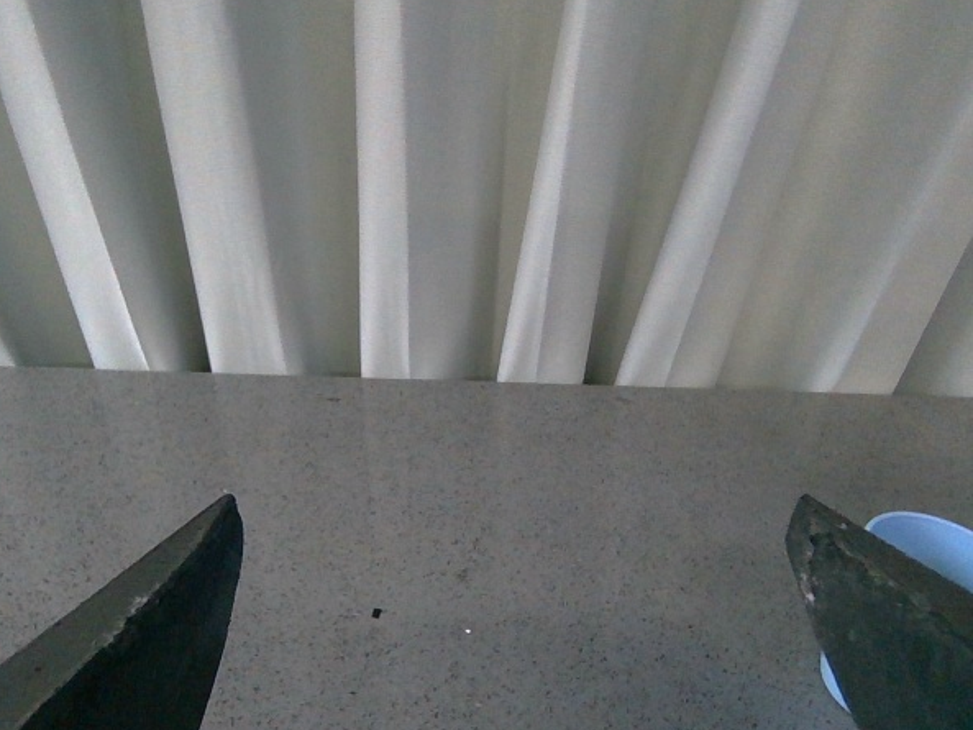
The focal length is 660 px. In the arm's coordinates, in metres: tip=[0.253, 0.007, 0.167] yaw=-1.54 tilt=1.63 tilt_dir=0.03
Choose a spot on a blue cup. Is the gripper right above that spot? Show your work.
Blue cup: at (927, 545)
Spot straight below the gripper: below the image
Gap right in the image ≈ 0.255 m
Gap up in the image ≈ 0.189 m
Image right, in the arm's axes = (cos(yaw), sin(yaw)) = (cos(-1.54), sin(-1.54)) = (0.031, -1.000)
Image up, in the arm's axes = (-sin(yaw), cos(yaw)) = (1.000, 0.031)
Move = gap right · image right + gap up · image up = 0.255 · (0.031, -1.000) + 0.189 · (1.000, 0.031) = (0.197, -0.249) m
Target = tip + move = (0.253, 0.007) + (0.197, -0.249) = (0.450, -0.242) m
Distance to move = √(0.197² + (-0.249)²) = 0.318 m
Lined up (within 0.02 m)? 0.318 ≥ 0.02, so no
